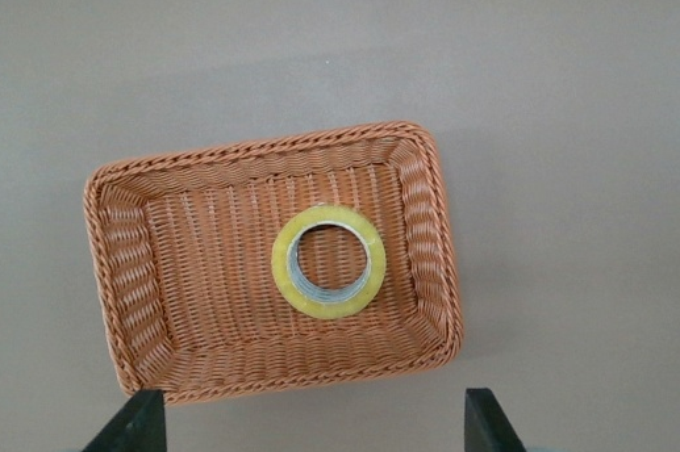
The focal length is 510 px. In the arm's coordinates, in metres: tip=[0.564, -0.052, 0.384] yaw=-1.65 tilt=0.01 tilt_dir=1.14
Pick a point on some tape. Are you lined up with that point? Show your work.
Tape: pixel (320, 301)
Where the gripper would land: (342, 236)
Gap right in the image ≈ -0.023 m
Gap up in the image ≈ -0.056 m
Image right, in the arm's axes = (cos(yaw), sin(yaw)) = (cos(-1.65), sin(-1.65)) = (-0.079, -0.997)
Image up, in the arm's axes = (-sin(yaw), cos(yaw)) = (0.997, -0.079)
Move = gap right · image right + gap up · image up = -0.023 · (-0.079, -0.997) + (-0.056) · (0.997, -0.079) = (-0.054, 0.027) m
Goal = tip + move = (0.564, -0.052) + (-0.054, 0.027) = (0.510, -0.025) m
Distance to move = √((-0.054)² + 0.027²) = 0.060 m
Lined up (within 0.02 m)? 0.060 ≥ 0.02, so no
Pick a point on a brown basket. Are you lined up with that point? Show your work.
Brown basket: pixel (184, 225)
Where the gripper would land: (342, 236)
Gap right in the image ≈ -0.167 m
Gap up in the image ≈ 0.016 m
Image right, in the arm's axes = (cos(yaw), sin(yaw)) = (cos(-1.65), sin(-1.65)) = (-0.079, -0.997)
Image up, in the arm's axes = (-sin(yaw), cos(yaw)) = (0.997, -0.079)
Move = gap right · image right + gap up · image up = -0.167 · (-0.079, -0.997) + 0.016 · (0.997, -0.079) = (0.029, 0.165) m
Goal = tip + move = (0.564, -0.052) + (0.029, 0.165) = (0.593, 0.113) m
Distance to move = √(0.029² + 0.165²) = 0.168 m
Lined up (within 0.02 m)? 0.168 ≥ 0.02, so no
